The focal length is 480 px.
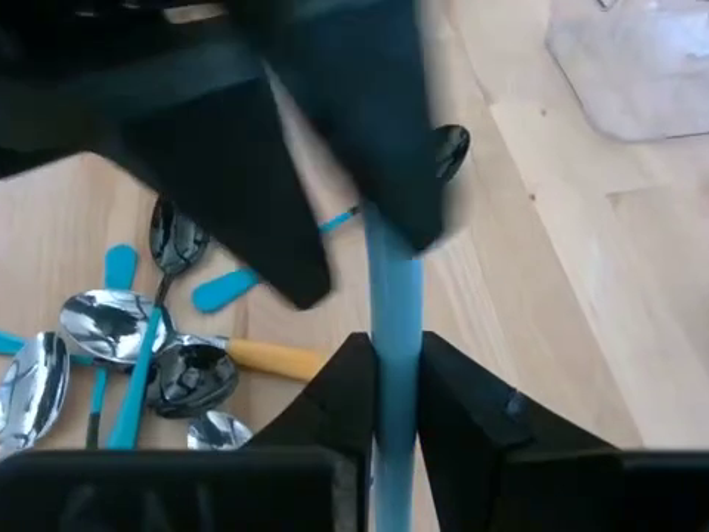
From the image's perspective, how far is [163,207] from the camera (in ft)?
0.97

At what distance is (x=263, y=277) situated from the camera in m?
0.10

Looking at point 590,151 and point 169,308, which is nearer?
point 169,308

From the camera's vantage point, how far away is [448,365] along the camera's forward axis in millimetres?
86

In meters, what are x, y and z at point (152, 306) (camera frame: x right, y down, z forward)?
(-0.115, 0.023, 0.269)

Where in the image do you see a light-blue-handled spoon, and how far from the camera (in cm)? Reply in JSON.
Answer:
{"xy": [396, 316], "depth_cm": 9.1}

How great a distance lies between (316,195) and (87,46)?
0.23 m

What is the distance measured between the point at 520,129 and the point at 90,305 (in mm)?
300

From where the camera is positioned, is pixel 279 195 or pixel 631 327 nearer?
pixel 279 195

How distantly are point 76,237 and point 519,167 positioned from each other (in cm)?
29.9

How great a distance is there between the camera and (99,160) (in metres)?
0.35

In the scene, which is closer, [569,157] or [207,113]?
[207,113]

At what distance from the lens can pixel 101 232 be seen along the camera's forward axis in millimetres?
313

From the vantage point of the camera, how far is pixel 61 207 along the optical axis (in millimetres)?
328

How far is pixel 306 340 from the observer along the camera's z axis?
26.5cm

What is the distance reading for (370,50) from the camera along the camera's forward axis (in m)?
0.07

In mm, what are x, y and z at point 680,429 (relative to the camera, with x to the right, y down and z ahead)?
(155, 78, 230)

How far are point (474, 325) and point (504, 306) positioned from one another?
0.02m
